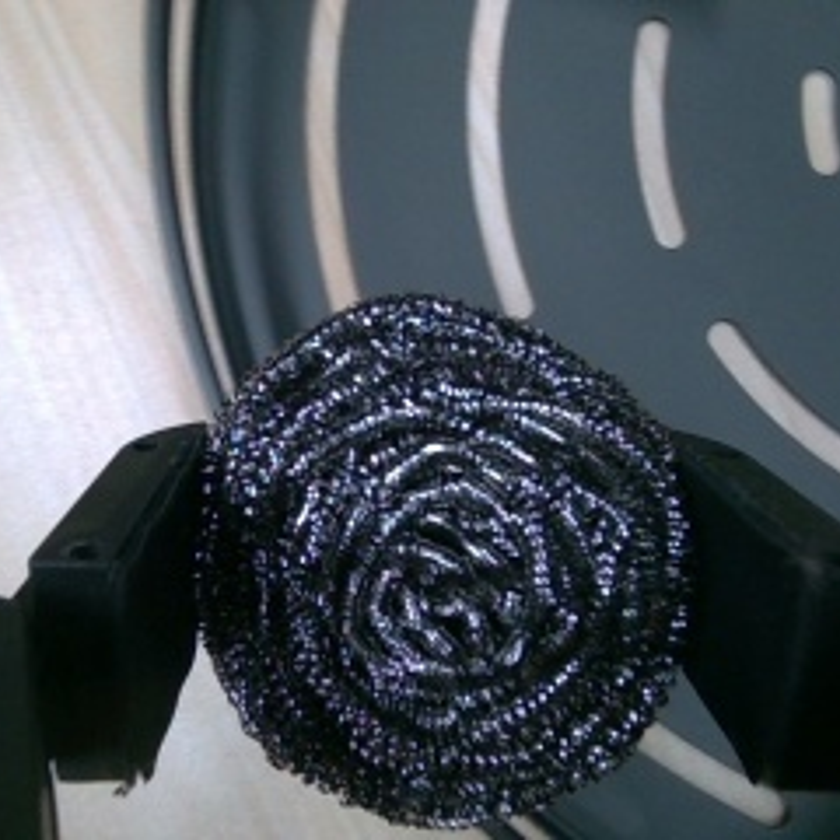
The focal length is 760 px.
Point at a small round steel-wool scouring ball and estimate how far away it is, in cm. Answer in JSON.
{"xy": [446, 544], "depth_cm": 6.7}
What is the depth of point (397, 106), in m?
0.188
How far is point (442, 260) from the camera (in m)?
0.186
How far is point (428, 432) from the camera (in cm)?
6.8
